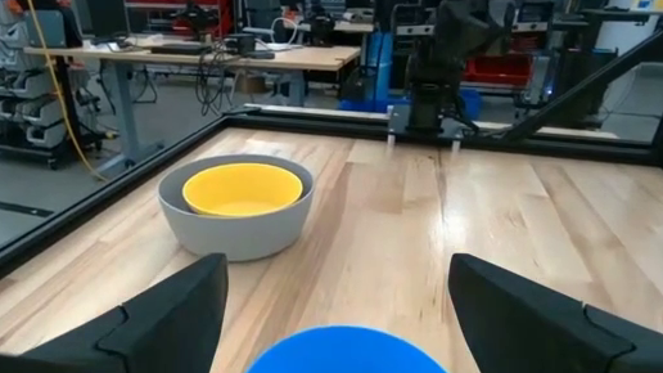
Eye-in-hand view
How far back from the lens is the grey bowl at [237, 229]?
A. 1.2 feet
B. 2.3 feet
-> A
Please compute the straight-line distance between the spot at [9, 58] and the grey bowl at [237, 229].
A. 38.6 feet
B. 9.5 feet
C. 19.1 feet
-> B
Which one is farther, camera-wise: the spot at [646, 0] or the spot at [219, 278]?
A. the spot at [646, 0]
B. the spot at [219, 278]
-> A
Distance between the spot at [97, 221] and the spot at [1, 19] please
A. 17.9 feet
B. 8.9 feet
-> B
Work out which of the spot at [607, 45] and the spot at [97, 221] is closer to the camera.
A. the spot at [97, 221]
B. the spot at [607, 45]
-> A
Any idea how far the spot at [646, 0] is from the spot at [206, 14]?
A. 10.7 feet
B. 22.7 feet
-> A
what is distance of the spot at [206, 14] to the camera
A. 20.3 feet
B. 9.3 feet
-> B
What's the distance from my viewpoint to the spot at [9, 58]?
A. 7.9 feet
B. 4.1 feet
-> A
